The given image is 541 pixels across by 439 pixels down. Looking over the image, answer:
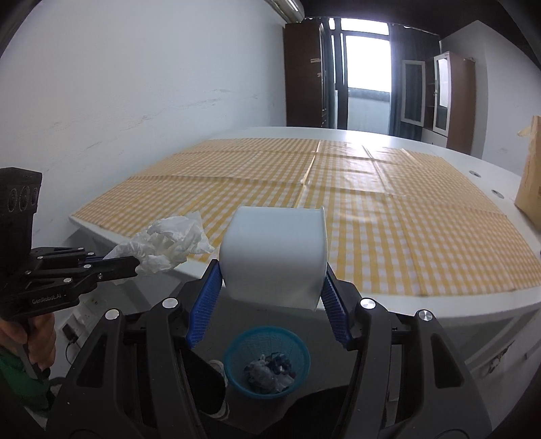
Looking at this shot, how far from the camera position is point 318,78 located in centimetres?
198.5

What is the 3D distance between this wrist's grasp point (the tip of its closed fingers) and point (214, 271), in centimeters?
3.9

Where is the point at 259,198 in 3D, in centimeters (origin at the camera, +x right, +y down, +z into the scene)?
(-1.9, -3.2, 39.8)

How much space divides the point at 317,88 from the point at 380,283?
8.069ft

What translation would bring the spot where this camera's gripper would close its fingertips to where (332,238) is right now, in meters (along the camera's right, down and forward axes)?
(0.089, -0.002, 0.152)

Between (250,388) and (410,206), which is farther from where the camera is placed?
(250,388)

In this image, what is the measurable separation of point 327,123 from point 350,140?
2.121m

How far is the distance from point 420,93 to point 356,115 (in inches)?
49.38

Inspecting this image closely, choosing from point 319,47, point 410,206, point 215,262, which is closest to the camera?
point 215,262

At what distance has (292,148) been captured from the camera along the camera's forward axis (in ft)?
2.370

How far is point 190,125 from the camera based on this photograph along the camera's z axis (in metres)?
0.927

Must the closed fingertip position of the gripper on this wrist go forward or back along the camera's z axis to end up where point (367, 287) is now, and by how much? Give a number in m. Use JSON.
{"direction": "forward", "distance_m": 0.073}

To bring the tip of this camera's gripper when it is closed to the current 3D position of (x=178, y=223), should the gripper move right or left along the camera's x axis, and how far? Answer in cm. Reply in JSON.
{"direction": "left", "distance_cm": 7.2}

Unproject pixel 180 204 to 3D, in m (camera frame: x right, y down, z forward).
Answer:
(-0.180, -0.021, 0.395)

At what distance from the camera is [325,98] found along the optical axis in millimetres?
2336

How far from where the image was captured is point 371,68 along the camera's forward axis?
2.495 metres

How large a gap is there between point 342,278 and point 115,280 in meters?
0.234

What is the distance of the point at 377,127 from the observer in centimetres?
300.5

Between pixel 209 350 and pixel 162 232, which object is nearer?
pixel 162 232

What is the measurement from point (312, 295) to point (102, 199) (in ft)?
2.052

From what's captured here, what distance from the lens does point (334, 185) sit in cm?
43.5

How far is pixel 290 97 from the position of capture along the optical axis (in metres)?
2.233

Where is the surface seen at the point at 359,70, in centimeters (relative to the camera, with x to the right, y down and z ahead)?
(151.2, -241.4, 260.0)

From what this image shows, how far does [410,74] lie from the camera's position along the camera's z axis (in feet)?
6.650

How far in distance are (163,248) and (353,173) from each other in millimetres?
480

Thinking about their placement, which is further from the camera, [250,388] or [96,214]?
[250,388]

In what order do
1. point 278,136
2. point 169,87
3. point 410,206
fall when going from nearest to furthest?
point 410,206, point 169,87, point 278,136
